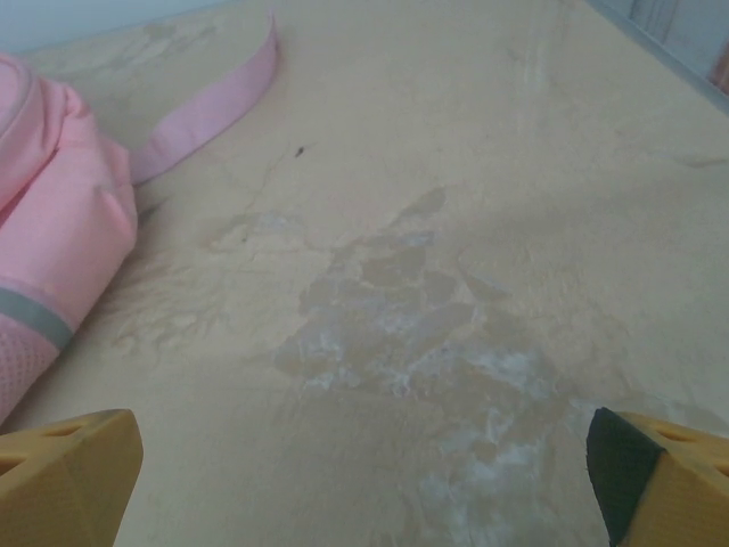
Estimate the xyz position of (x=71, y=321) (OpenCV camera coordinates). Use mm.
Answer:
(-125, 21, 186)

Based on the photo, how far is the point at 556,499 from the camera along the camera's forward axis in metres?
0.137

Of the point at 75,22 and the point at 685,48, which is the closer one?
the point at 685,48

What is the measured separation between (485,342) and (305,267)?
0.287ft

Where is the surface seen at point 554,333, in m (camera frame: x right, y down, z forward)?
(0.072, 0.024, 0.171)

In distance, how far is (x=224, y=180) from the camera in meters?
0.256

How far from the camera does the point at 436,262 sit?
19.9 centimetres

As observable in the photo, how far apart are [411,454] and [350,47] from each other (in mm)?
294

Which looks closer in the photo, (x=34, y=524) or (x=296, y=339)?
(x=34, y=524)

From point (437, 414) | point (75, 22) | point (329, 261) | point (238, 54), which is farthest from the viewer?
point (75, 22)

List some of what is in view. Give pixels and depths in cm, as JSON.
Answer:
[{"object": "tabletop", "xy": [433, 331], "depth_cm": 17.9}]

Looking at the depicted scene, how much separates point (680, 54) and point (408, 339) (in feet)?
0.851

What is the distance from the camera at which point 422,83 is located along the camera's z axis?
290 mm

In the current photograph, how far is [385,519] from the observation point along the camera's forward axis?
0.460ft

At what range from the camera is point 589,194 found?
0.696 feet

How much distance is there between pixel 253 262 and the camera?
214 millimetres

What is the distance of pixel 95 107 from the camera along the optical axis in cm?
32.8

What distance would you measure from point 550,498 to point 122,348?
0.585 feet
